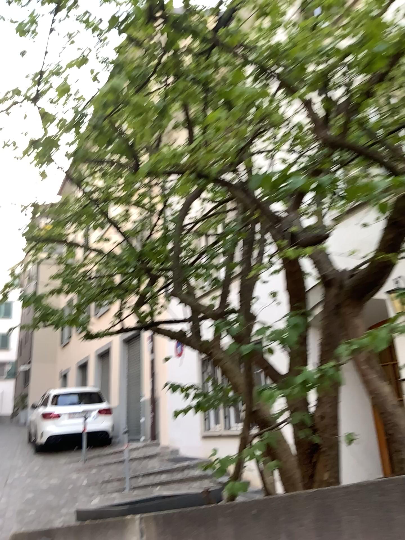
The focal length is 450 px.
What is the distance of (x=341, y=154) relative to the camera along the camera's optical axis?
1.88 metres

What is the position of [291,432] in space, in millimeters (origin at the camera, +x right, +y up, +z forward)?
(361, -674, 1855)

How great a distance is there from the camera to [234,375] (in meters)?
2.27

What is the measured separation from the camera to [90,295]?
8.27 feet

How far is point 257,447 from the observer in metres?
2.02

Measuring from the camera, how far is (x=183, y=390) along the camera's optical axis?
2375 millimetres

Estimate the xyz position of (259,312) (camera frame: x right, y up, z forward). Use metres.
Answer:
(0.37, -0.29, 3.01)

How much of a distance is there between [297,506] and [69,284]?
1.71 meters

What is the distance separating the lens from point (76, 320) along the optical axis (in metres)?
2.64

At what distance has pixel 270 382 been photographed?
198cm

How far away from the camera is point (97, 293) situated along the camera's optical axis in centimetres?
254

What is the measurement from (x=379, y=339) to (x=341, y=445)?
2.36 ft

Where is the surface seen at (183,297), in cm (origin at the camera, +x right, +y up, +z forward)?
(-10, -14, 223)

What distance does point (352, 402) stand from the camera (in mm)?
1637

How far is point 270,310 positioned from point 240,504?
5.69ft

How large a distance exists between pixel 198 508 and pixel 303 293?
846 millimetres
